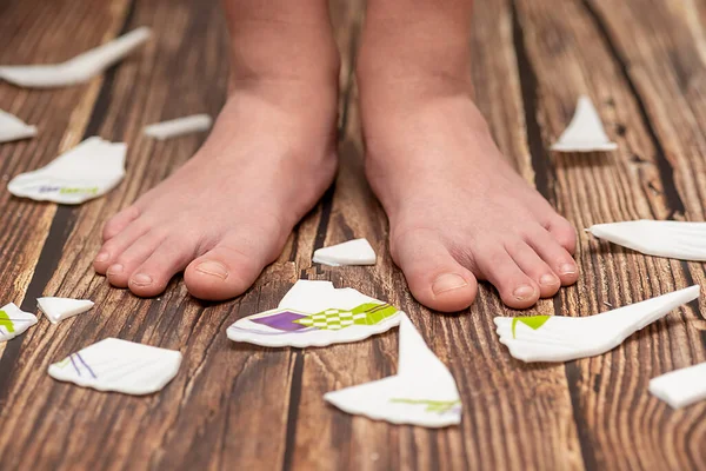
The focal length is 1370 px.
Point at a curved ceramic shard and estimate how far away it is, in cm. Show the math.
Position in the image: (584, 330)
Opposite edges: (508, 346), (697, 297)
Apparent size = √((697 - 508)² + (346 - 297)²) = 195 px
Physical size ≈ 7.5 cm
Depth = focal length · physical size / apparent size = 1370 · 7.5 / 195 = 52.7 cm
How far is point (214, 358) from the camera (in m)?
0.521
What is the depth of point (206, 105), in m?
0.734
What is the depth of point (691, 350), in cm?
52.2
